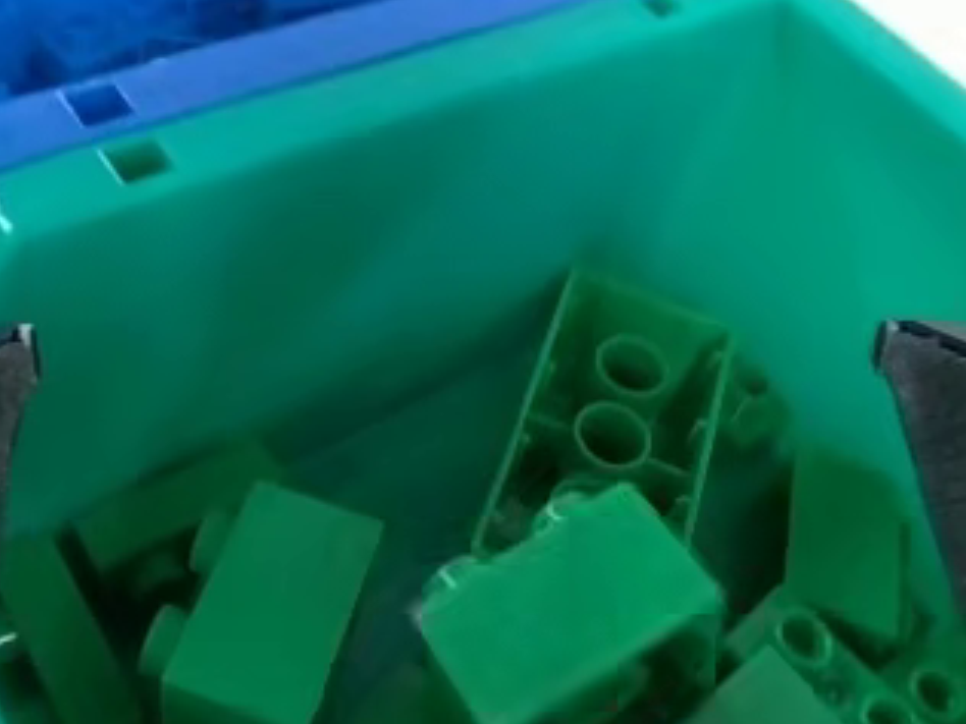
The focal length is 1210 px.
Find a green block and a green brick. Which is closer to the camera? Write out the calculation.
Green block: at (622, 407), depth ≈ 19.7 cm
Green brick: at (87, 682), depth ≈ 16.5 cm
Comparison: 16.5 < 19.7
Closer to the camera: green brick
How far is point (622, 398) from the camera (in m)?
0.198
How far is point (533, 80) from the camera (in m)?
0.174
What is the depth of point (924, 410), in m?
0.096
